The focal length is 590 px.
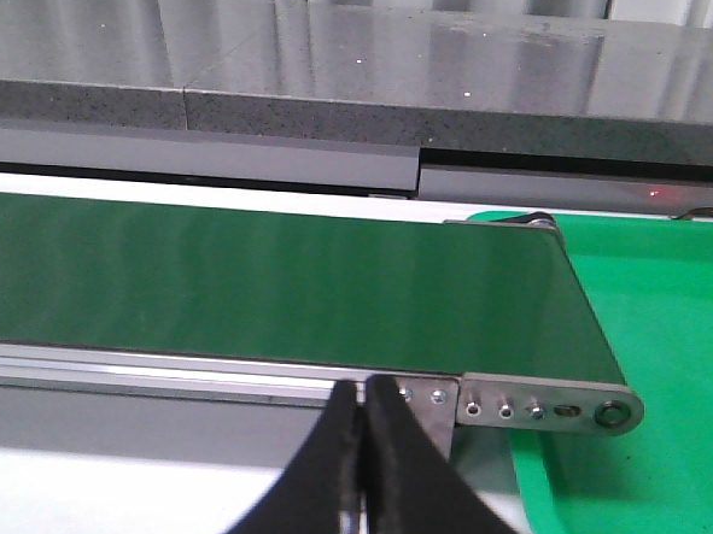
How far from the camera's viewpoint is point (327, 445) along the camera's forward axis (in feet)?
0.286

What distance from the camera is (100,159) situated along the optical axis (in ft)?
1.935

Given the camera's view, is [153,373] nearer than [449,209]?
Yes

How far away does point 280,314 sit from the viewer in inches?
11.83

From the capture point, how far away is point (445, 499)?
0.072m

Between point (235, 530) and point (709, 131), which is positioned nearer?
point (235, 530)

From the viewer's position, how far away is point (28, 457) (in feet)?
0.988

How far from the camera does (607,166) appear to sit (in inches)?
22.35

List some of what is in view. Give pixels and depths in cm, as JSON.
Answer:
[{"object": "green tray", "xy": [668, 348], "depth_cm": 39.3}]

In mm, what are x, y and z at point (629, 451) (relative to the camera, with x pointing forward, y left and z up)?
(314, -143, -97)

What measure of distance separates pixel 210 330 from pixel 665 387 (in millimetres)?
269

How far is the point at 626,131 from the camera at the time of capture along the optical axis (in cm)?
52.5

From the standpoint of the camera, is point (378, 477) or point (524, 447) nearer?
point (378, 477)

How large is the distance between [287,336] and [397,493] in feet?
0.701

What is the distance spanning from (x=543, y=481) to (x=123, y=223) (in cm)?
28.1

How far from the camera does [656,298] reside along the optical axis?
0.445 metres

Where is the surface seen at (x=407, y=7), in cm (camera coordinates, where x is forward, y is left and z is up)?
(103.1, -8.8, 45.0)

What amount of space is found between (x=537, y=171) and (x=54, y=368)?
0.453 meters
